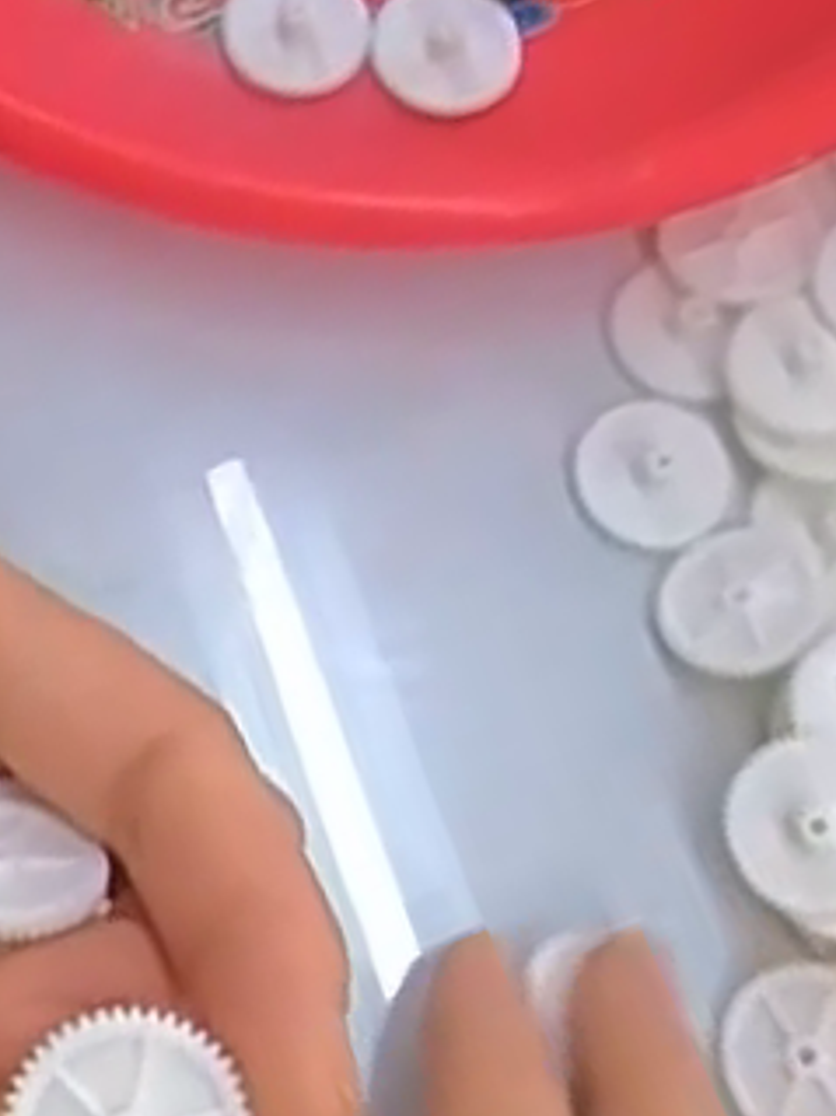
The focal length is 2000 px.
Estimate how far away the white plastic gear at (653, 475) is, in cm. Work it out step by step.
Edge pixels: (570, 474), (736, 474)
True size ≈ 2.3 cm
Size in pixels = 736 − 570 = 166 px
Depth = focal length × true size / size in pixels = 2000 × 2.3 / 166 = 27.7 cm
